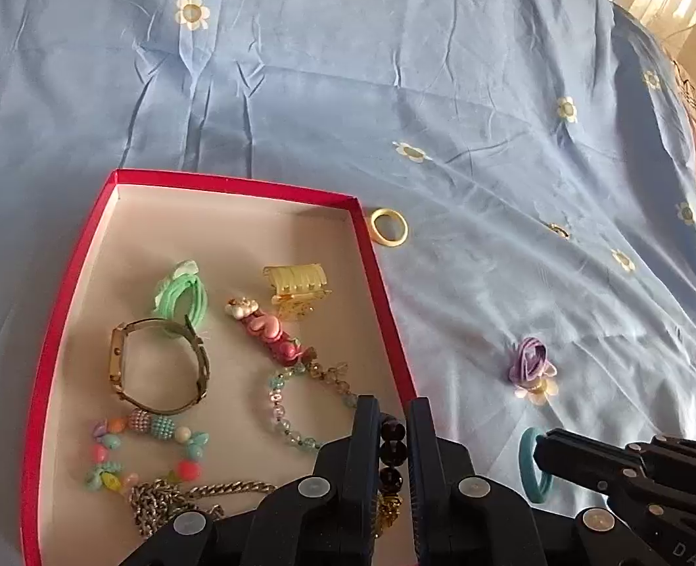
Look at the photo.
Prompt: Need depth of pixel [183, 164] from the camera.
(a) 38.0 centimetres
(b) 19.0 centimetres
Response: a

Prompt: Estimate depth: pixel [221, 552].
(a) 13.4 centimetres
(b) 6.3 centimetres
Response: b

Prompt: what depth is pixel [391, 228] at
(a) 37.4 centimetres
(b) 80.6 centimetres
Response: a

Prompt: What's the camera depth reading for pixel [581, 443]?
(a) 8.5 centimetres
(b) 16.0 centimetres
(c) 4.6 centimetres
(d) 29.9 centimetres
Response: b

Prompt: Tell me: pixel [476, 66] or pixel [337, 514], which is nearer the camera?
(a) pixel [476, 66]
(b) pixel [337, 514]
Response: b

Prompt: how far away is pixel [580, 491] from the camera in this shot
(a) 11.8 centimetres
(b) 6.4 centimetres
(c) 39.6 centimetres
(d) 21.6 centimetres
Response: d

